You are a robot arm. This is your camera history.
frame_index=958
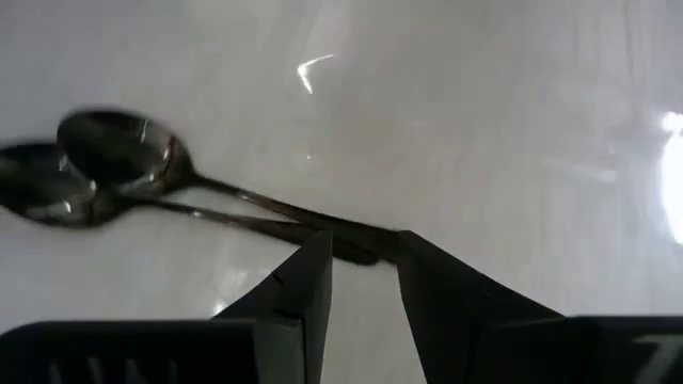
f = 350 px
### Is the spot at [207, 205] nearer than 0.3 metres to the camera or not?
yes

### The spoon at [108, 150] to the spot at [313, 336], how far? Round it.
0.13 metres

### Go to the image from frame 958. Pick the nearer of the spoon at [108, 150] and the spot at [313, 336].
the spot at [313, 336]

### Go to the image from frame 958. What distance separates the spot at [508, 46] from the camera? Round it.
0.23 metres

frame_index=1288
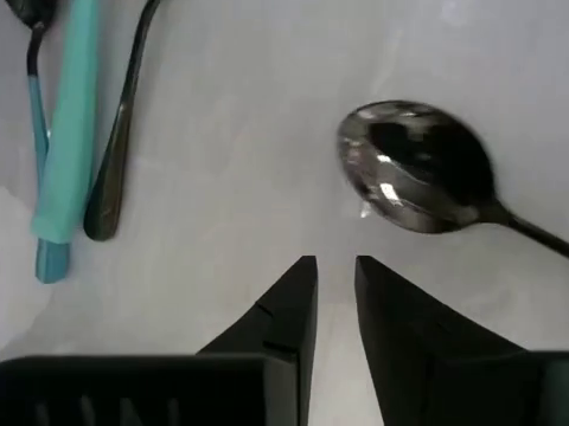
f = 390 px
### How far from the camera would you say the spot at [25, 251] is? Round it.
0.20 metres

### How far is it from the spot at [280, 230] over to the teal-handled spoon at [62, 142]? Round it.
0.10 metres

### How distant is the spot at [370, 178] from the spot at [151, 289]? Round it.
0.11 metres

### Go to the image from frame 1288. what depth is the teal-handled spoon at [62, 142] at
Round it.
0.17 metres

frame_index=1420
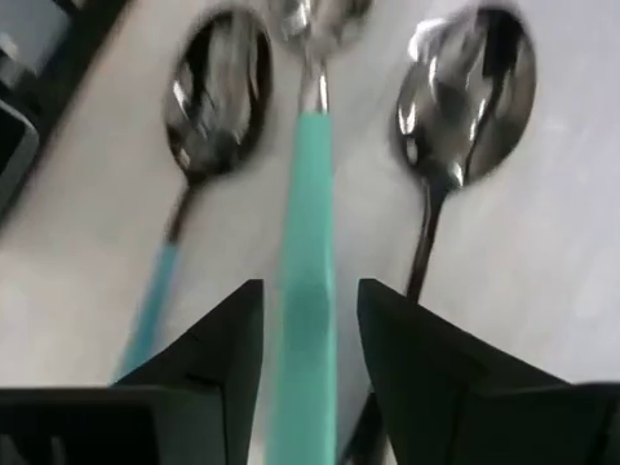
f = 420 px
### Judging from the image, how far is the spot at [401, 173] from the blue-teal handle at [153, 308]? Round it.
0.08 metres

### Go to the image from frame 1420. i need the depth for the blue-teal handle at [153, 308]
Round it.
0.12 metres

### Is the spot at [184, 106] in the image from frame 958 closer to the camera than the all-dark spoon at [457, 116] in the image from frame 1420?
no

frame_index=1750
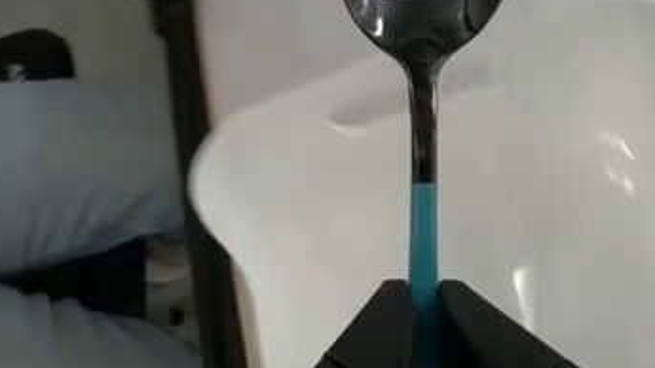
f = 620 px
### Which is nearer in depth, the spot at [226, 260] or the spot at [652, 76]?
the spot at [652, 76]

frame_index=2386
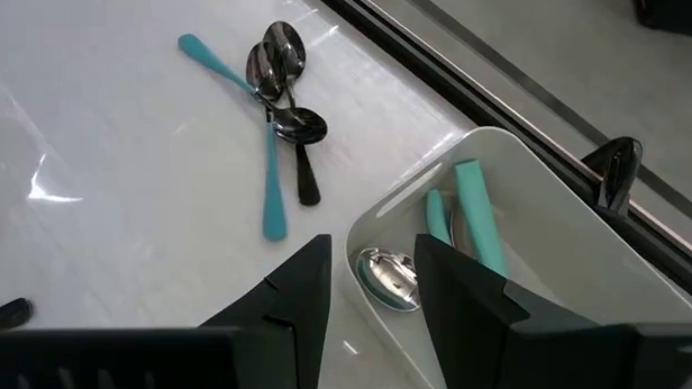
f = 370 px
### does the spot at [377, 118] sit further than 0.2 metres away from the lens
yes

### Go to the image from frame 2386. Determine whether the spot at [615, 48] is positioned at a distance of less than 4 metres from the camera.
yes

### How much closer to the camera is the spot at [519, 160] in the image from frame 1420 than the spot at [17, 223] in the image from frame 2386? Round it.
0.12 metres

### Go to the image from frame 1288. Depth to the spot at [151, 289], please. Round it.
0.17 metres

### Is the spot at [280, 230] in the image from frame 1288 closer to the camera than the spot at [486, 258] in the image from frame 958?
yes

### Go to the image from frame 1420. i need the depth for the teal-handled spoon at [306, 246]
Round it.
0.12 metres

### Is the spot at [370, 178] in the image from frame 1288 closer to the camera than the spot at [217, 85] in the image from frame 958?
yes

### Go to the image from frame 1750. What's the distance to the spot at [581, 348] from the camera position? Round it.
0.20 metres

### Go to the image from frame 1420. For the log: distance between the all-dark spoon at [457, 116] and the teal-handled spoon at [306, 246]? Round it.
0.06 metres

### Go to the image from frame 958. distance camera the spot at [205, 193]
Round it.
0.17 metres

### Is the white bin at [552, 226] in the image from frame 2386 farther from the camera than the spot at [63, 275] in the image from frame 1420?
yes

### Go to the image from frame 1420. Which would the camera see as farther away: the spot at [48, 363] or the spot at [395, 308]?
the spot at [48, 363]

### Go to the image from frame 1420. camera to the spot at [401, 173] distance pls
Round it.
0.13 metres

